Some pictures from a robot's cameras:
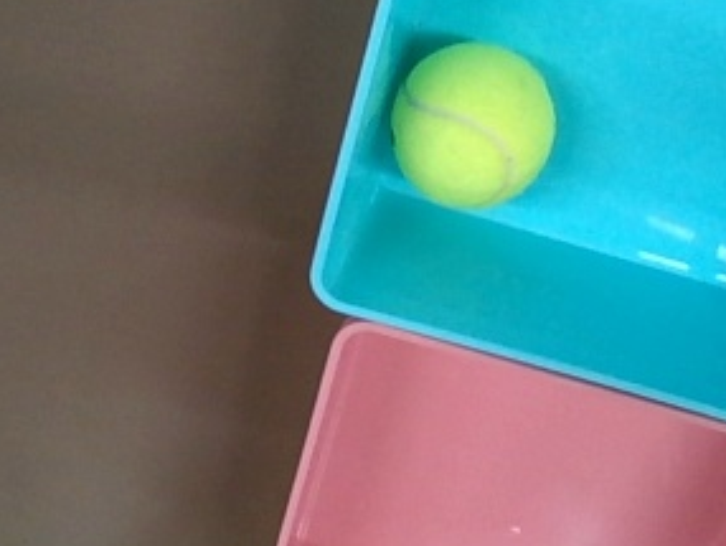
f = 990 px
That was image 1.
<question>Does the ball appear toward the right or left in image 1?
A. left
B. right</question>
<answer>B</answer>
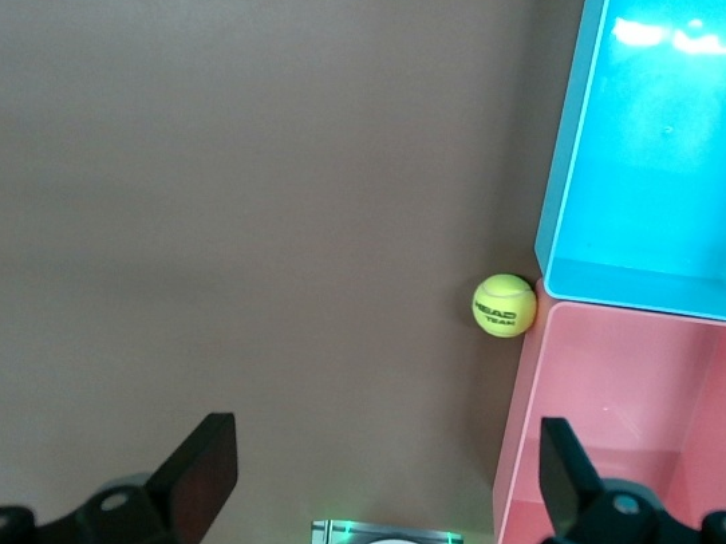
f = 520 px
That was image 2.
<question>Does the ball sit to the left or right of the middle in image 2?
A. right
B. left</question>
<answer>A</answer>
